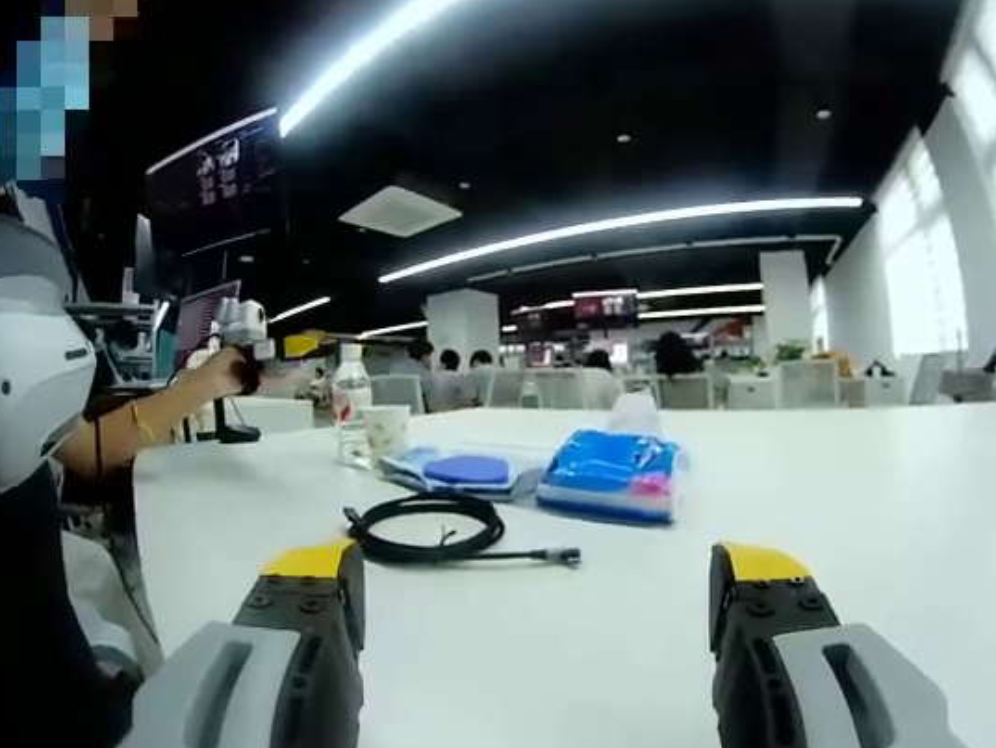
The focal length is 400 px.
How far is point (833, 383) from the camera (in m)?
2.32
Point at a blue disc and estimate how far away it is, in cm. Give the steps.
Position in the image: (466, 468)
Endpoints: (423, 467), (509, 471)
Size in the image = √((509 − 423)² + (471 − 467)²) = 86 px
Actual size ≈ 10.7 cm
Distance from the camera = focal length × actual size ÷ size in the image = 400 × 10.7 ÷ 86 = 49.8 cm
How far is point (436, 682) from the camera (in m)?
0.13
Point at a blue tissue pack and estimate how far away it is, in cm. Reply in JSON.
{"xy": [624, 477], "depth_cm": 34.7}
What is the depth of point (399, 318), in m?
5.12
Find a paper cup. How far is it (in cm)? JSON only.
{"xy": [388, 422], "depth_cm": 55.4}
